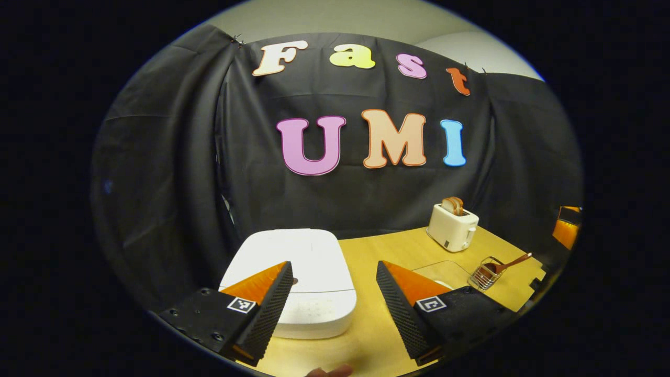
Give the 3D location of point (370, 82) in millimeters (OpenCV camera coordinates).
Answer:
(162, -558, 592)

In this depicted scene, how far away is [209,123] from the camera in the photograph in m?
0.49

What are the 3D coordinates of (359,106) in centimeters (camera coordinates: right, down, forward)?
(10.4, -41.6, 62.1)

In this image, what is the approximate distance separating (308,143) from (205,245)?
2.187 ft

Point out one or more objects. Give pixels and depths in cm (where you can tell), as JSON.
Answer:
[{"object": "white toaster", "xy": [453, 226], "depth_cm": 48.3}, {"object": "wooden spoon", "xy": [510, 262]}, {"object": "wooden table", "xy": [377, 246], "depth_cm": 61.9}, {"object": "wire chopstick holder", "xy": [484, 275]}, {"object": "white rice cooker", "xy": [309, 262], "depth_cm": 27.6}]

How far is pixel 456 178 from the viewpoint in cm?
70.6

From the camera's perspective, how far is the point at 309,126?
2.128 ft

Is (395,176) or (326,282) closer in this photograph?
(326,282)

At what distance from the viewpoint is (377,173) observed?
0.72 metres

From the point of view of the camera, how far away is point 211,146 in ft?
1.73

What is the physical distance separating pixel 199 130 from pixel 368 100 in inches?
28.20

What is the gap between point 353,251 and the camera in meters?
0.59

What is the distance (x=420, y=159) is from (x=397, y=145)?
0.487 feet

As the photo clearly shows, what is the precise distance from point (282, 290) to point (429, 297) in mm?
101

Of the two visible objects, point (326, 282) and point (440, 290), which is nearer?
point (440, 290)

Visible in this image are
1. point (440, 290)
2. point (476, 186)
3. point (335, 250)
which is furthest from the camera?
point (476, 186)

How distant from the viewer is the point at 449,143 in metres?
0.67

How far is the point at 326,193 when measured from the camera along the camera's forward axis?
73.6cm
